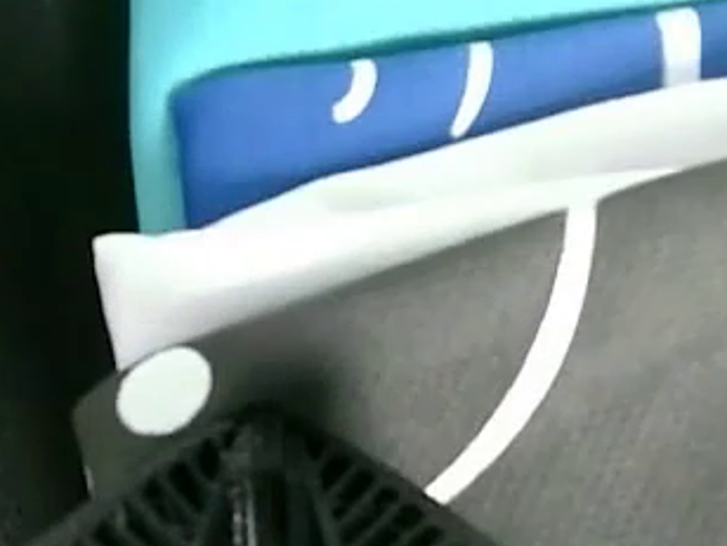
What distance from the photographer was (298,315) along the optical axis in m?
0.13

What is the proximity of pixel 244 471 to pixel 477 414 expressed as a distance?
31mm

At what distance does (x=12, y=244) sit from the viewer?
166 mm

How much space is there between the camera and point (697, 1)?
13.5 cm

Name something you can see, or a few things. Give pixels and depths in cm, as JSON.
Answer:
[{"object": "blue shirt", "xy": [513, 86], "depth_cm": 13.5}, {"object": "white shirt", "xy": [348, 228], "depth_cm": 13.3}, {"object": "grey shirt", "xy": [702, 429], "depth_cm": 13.4}]

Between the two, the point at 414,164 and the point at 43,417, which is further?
the point at 43,417

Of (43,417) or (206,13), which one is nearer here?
(206,13)

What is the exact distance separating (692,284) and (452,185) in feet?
0.10

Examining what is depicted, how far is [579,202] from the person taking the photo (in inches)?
5.29

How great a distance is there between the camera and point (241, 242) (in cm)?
13.1

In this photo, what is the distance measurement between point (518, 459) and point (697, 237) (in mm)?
35

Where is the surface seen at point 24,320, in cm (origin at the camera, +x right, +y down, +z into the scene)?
(-5.4, 0.7, 16.7)

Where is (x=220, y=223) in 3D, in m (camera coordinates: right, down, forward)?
(-0.018, -0.006, 0.133)

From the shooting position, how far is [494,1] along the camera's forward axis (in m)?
0.13

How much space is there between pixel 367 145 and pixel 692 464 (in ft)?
0.18

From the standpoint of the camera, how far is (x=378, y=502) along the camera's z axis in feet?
0.37

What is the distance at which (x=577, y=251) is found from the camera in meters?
0.13
